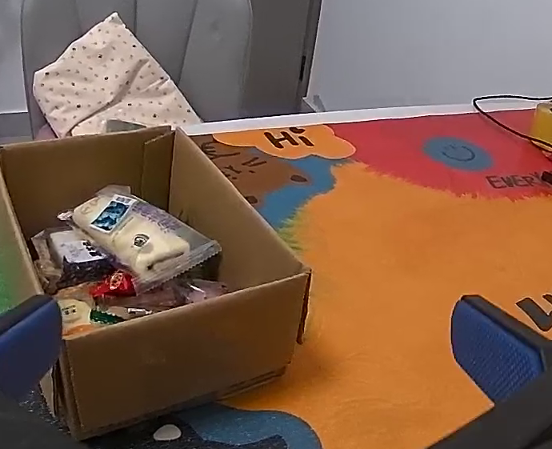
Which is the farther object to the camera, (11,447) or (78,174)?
(78,174)

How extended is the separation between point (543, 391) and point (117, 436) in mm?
327

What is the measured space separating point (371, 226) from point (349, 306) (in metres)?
0.126

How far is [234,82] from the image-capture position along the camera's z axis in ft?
3.885

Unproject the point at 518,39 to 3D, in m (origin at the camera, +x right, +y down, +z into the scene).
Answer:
(0.603, -0.441, 1.333)

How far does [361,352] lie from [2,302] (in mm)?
279

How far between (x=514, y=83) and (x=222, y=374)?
126.6cm

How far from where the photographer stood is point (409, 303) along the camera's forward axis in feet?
1.632

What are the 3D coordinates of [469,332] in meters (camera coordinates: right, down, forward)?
(0.045, 0.026, 0.133)

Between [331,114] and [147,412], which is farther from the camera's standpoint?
[331,114]

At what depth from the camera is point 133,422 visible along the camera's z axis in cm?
35.2

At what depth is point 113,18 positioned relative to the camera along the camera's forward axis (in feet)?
3.692

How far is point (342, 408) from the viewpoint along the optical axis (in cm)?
39.8

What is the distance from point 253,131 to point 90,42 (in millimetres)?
564

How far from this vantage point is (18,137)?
80.99 inches

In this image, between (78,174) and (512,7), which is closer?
(78,174)

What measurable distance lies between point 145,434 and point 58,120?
33.48 inches

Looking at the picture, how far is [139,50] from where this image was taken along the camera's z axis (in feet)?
3.772

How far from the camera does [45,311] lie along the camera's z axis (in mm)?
127

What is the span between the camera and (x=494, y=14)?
1.394 metres

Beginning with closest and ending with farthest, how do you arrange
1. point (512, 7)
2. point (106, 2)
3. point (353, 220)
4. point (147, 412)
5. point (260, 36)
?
point (147, 412)
point (353, 220)
point (106, 2)
point (512, 7)
point (260, 36)

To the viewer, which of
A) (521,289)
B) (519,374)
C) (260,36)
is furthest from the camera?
(260,36)

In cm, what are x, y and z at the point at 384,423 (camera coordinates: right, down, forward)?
(7.4, 13.8, 39.1)
